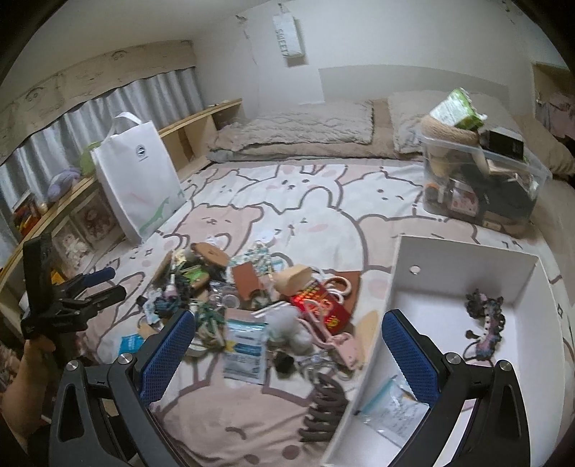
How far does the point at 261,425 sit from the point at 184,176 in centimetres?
113.1

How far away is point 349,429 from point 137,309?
51.1cm

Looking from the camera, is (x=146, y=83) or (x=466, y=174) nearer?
(x=466, y=174)

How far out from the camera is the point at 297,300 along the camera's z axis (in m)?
0.35

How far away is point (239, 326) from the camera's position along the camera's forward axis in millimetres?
314

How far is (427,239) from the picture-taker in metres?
0.28

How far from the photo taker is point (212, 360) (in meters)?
0.32

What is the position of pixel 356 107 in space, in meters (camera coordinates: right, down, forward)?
(0.331, -0.694, 0.909)

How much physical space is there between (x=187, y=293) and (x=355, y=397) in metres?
0.35

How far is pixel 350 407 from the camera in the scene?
0.15 m

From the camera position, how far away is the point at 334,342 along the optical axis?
0.28m

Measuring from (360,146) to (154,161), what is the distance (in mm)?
785

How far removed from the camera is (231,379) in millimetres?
290

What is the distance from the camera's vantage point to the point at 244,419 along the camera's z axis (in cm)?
23.7

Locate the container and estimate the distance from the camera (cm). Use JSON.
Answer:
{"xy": [460, 307], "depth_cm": 28.4}

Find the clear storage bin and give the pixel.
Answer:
(482,179)

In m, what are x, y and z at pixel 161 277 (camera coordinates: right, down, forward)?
(-0.311, 0.073, 0.473)

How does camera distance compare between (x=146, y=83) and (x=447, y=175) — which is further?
(x=146, y=83)
